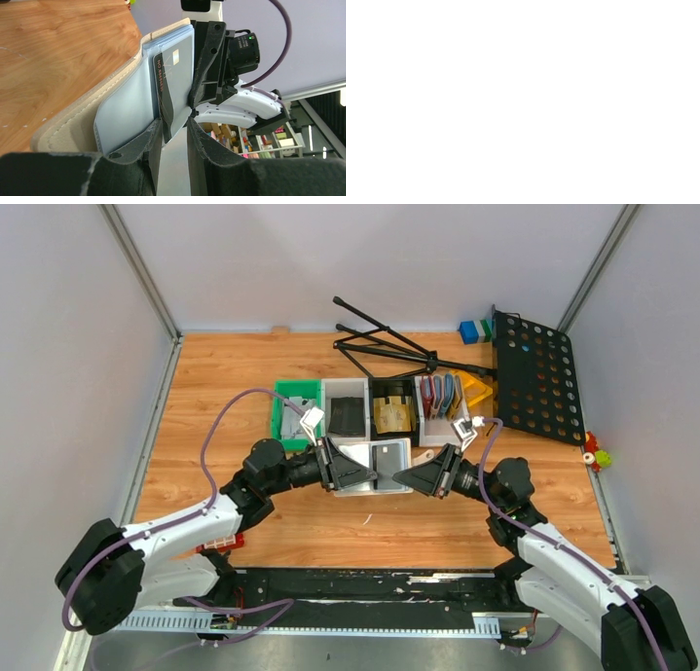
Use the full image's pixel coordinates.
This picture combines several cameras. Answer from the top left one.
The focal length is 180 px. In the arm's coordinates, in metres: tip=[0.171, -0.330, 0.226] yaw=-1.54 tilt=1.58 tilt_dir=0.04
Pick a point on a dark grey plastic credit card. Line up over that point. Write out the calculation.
Dark grey plastic credit card: pixel (173, 85)
Where the gripper would land: (26, 162)
Gap right in the image ≈ -0.018 m (as if seen from straight overhead; perspective puts the point's pixel right of the landing spot)
Gap up in the image ≈ 0.022 m
Image right, in the arm's axes = (cos(yaw), sin(yaw)) = (cos(-1.54), sin(-1.54)) = (0.031, -1.000)
Image up, in the arm's axes = (-sin(yaw), cos(yaw)) = (1.000, 0.031)
Move = gap right × image right + gap up × image up = -0.018 × (0.031, -1.000) + 0.022 × (1.000, 0.031) = (0.021, 0.019) m
Target = tip + move = (0.171, -0.330) + (0.021, 0.019) = (0.192, -0.311) m
Distance to move = √(0.021² + 0.019²) = 0.028 m
Lined up already (within 0.02 m)? 0.028 ≥ 0.02, so no
